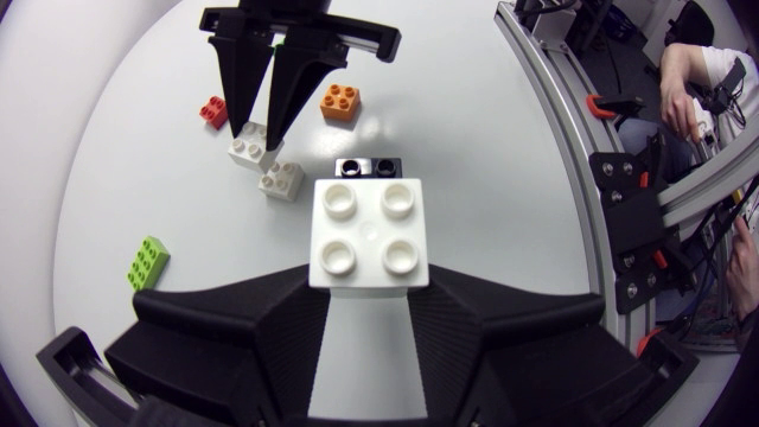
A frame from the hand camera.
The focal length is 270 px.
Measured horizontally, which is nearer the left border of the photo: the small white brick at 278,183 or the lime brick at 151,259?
the lime brick

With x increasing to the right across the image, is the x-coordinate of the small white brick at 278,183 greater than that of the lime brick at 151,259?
yes

